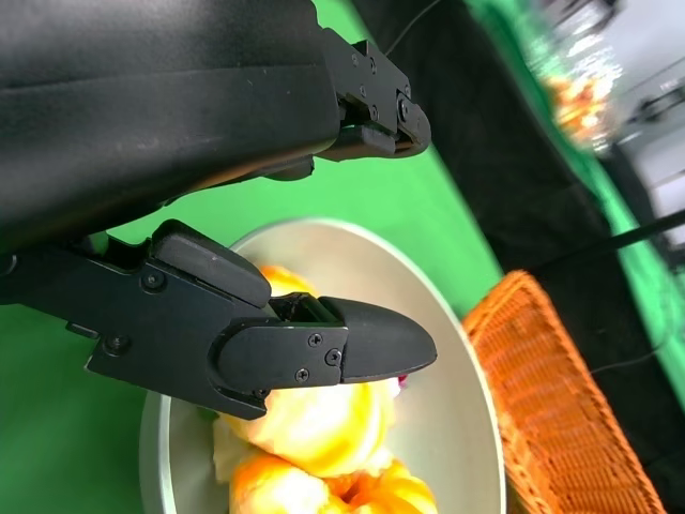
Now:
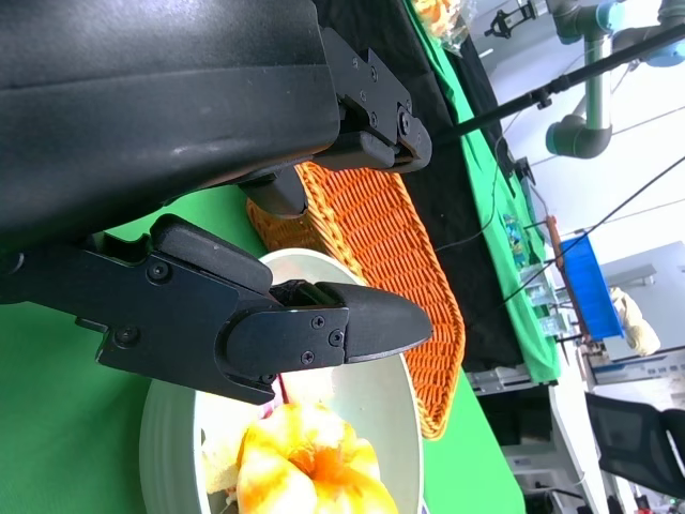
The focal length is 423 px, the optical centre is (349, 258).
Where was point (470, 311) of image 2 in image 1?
[647, 442]
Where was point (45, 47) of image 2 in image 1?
on the gripper
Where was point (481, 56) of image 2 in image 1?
[622, 142]
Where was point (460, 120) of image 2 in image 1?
[616, 232]
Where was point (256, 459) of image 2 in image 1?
out of view
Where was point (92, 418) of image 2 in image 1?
out of view
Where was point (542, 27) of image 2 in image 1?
out of view
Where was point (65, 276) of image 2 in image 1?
on the gripper
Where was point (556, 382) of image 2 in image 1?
out of view
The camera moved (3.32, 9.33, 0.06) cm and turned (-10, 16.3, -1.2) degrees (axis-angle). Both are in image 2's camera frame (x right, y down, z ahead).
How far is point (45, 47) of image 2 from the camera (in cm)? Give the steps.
Same point in image 1: it moves with the camera, so can't triangulate
Estimated depth ≈ 4.4 cm
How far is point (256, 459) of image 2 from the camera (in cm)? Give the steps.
Same point in image 1: out of view, so can't triangulate
Estimated depth ≈ 20.7 cm
